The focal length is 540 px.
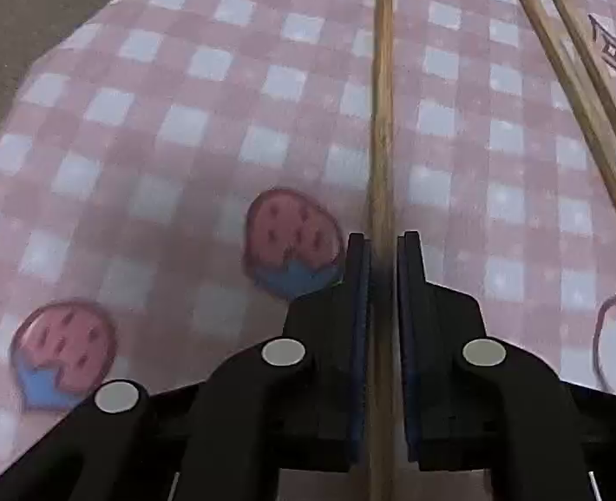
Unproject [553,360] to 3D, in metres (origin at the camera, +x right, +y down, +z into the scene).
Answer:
(0.064, 0.033, 0.133)

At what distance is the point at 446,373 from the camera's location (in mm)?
82

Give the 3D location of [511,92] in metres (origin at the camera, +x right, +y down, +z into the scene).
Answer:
(0.068, -0.052, 0.165)

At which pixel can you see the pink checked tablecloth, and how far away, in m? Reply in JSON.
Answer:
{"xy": [170, 116], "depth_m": 0.147}

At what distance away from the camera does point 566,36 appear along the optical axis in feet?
0.592

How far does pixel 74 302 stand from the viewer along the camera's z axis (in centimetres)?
12.5

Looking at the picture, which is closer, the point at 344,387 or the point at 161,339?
the point at 344,387

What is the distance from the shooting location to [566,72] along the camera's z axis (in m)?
0.168

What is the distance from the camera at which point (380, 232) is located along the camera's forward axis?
13.8 centimetres

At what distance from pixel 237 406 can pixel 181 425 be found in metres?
0.012

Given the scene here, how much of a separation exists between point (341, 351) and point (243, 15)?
12.3 centimetres

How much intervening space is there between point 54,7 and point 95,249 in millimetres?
1136

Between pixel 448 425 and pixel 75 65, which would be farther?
pixel 75 65

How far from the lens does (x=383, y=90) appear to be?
0.157 meters

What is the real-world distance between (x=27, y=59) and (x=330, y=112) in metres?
1.042

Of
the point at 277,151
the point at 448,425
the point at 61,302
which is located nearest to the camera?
the point at 448,425

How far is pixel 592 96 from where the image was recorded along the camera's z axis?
168 millimetres

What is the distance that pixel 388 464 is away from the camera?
11.8 centimetres
